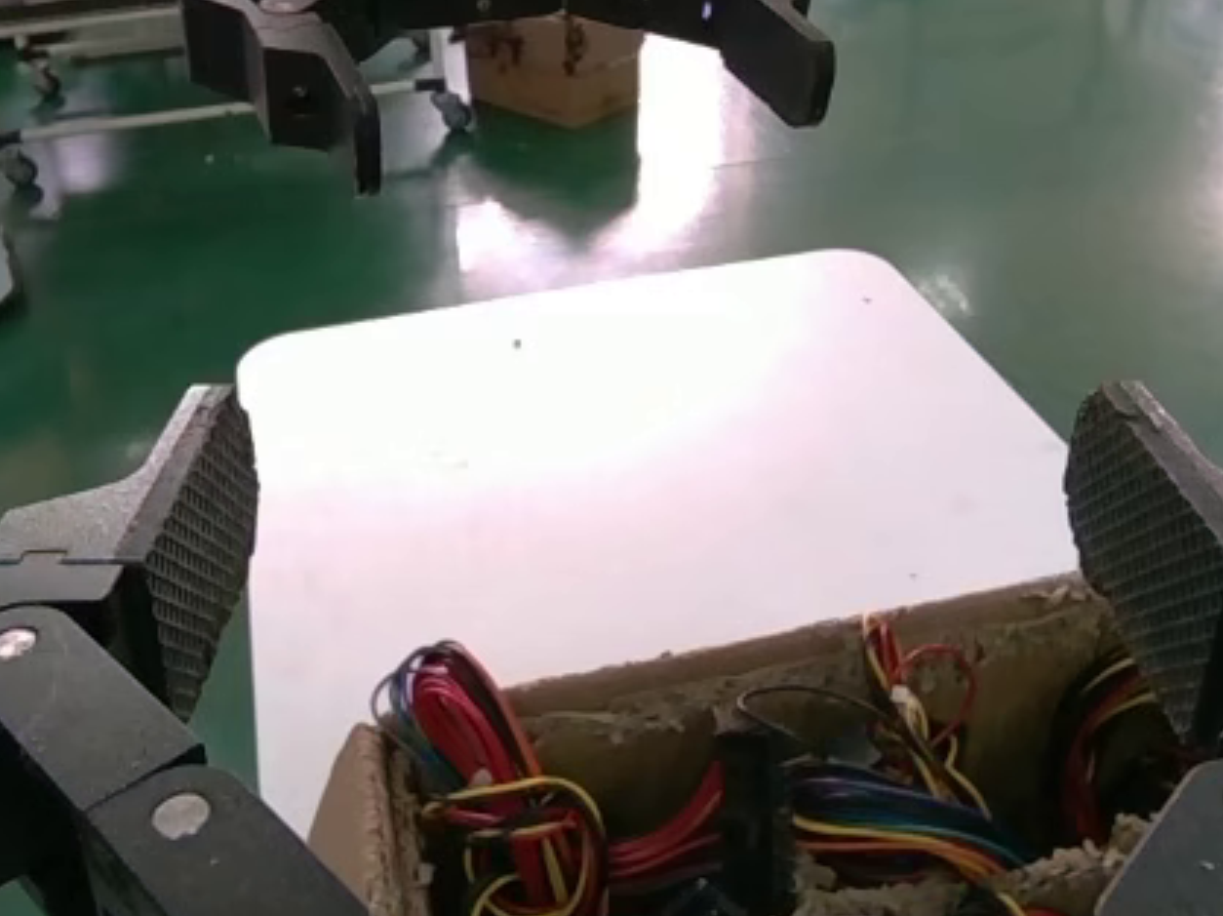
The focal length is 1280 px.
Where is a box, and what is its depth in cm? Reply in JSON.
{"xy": [548, 62], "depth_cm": 296.8}
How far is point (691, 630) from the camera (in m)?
0.789
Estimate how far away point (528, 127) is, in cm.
321.4
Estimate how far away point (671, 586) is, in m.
0.821
